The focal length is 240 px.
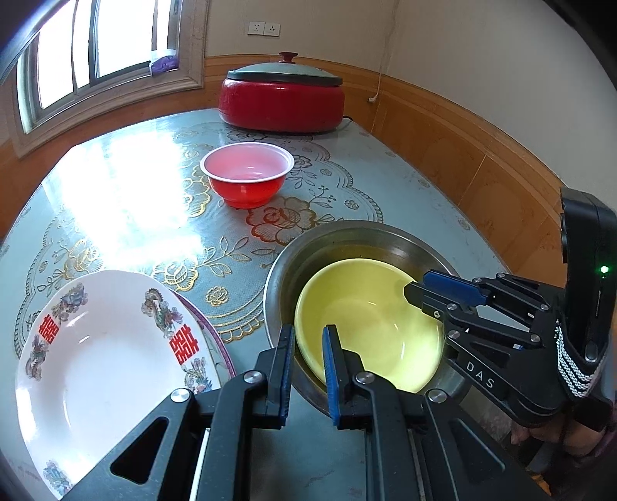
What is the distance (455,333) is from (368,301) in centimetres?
9.2

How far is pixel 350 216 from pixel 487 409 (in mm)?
297

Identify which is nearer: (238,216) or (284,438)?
(284,438)

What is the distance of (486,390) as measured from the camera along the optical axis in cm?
8.1

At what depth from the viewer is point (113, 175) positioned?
31.9 centimetres

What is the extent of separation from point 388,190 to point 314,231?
244mm

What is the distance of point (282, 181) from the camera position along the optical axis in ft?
0.864

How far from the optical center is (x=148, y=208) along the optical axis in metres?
0.271

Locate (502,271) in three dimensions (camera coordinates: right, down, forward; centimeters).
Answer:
(32.9, 0.4, 29.9)

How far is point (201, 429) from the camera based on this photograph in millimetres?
63

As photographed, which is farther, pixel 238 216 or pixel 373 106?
pixel 373 106

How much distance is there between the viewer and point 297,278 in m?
0.182

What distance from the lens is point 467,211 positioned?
955 millimetres

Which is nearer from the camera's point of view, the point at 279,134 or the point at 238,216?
the point at 238,216

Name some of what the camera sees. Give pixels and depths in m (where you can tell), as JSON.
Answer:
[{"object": "red bowl", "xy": [247, 175]}, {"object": "yellow bowl", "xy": [370, 324], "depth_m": 0.188}, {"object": "grey lid", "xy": [283, 69], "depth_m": 0.382}, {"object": "white patterned plate", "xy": [100, 358]}, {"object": "large steel basin", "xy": [347, 239], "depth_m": 0.209}]

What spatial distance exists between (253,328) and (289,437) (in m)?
0.097

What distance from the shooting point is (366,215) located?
320 mm

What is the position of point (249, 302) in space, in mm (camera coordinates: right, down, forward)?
(-53, 31, 211)
